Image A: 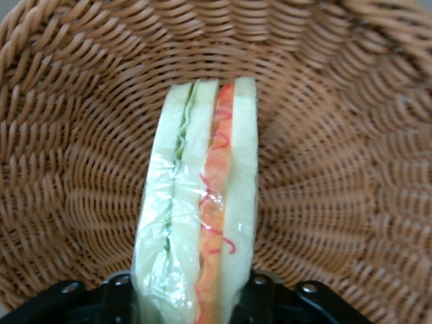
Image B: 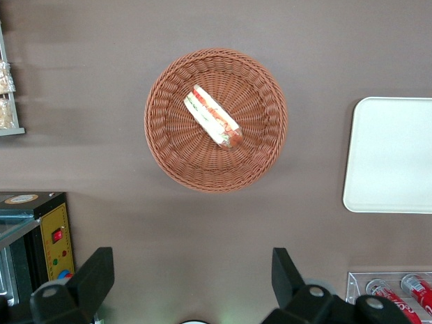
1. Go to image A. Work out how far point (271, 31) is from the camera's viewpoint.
I'd estimate 15.5 cm.
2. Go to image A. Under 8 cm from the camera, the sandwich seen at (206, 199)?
No.
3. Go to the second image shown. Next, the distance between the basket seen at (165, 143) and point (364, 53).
Around 46.8 cm, point to point.
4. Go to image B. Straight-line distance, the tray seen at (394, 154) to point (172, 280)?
roughly 61.6 cm
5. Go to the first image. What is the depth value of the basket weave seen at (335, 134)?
It's roughly 17.5 cm from the lens.
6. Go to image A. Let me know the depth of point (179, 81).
Somewhere near 17.9 cm.
